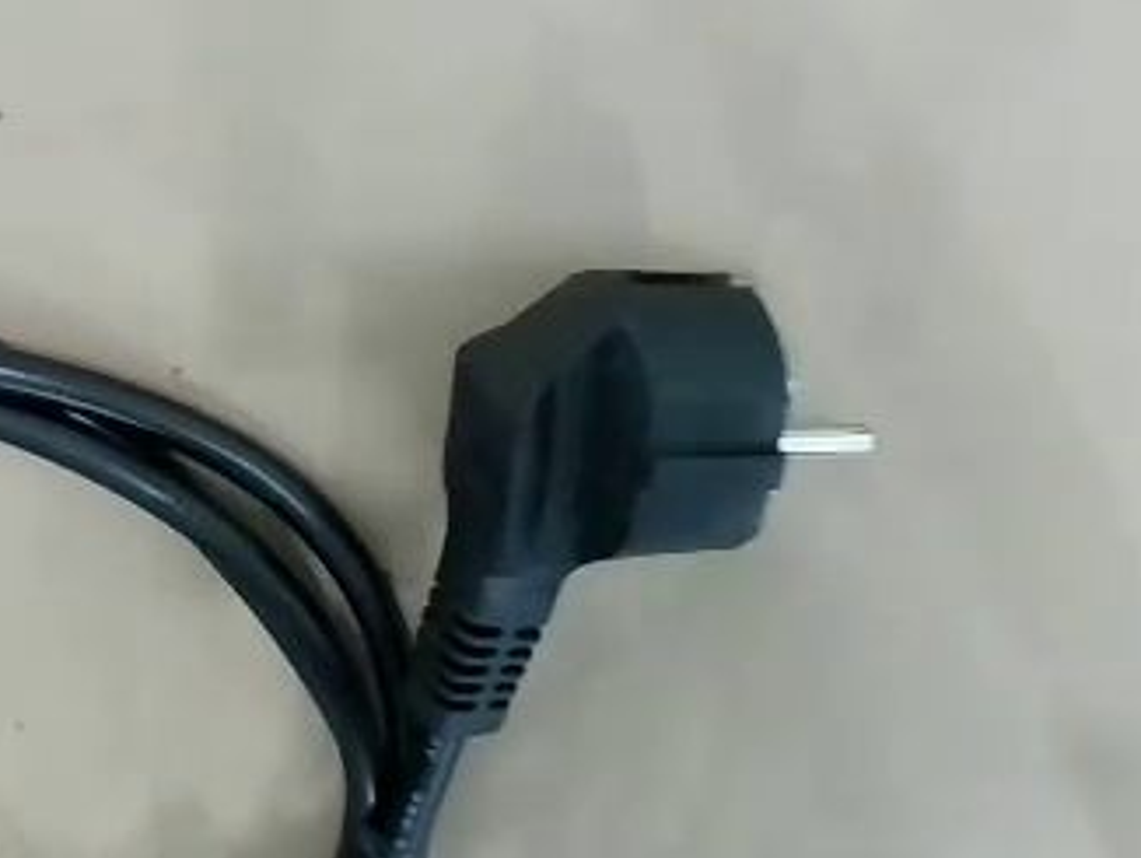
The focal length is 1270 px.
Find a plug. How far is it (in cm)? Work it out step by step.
Pixel: (617, 418)
Endpoints: (470, 340), (627, 554)
Size in the image = √((627 − 470)² + (554 − 340)²) = 265 px
Actual size ≈ 3.3 cm
Distance = focal length × actual size ÷ size in the image = 1270 × 3.3 ÷ 265 = 15.8 cm
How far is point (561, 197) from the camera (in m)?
0.172
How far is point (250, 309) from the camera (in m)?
0.177
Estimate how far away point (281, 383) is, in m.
0.180
